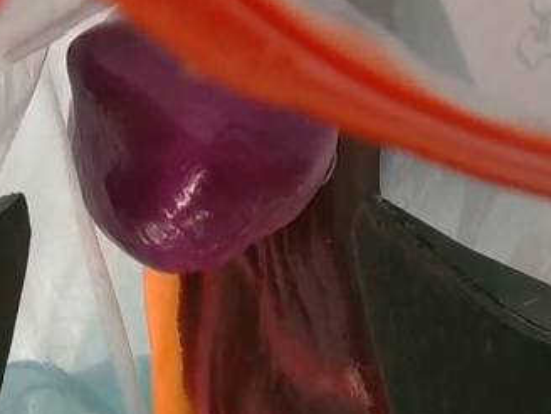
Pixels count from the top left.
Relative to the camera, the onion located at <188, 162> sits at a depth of 5.9 inches.
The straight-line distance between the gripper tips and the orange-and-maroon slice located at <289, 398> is 3.3 inches.
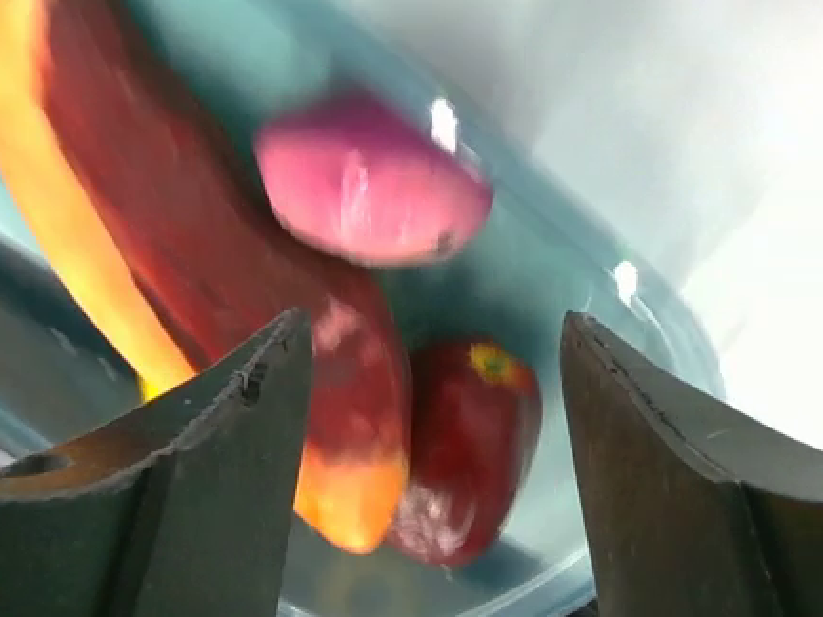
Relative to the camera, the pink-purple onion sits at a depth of 8.5 inches.
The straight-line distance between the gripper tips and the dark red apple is 5.3 inches.
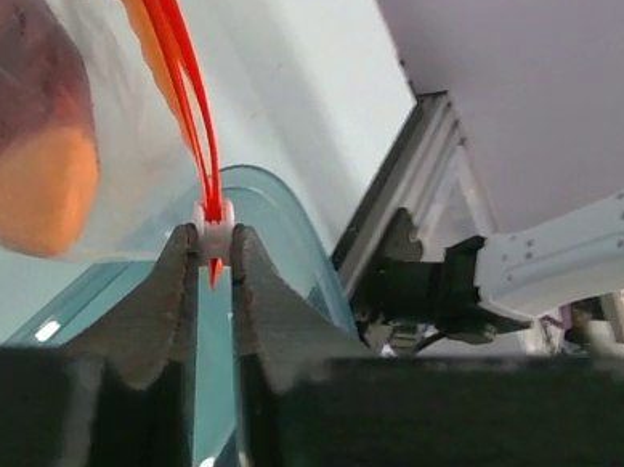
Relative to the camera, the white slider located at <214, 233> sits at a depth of 5.6 inches.
